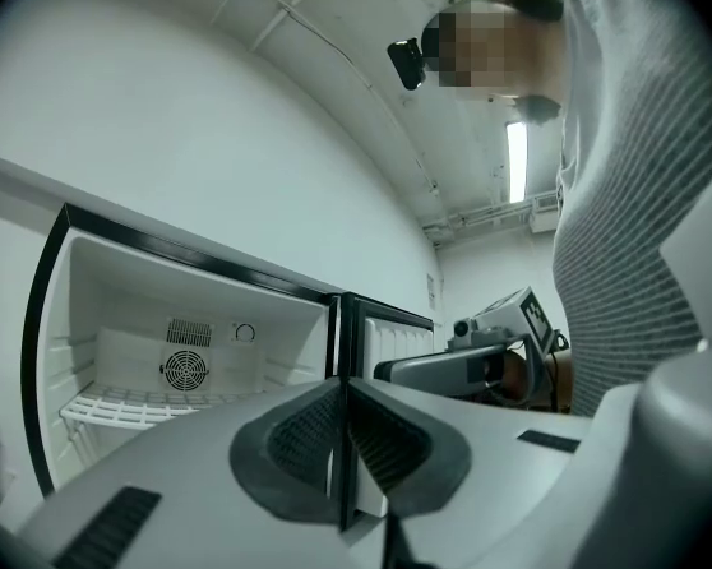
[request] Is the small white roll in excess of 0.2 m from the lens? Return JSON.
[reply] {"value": null}
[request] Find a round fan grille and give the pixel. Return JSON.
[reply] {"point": [185, 370]}
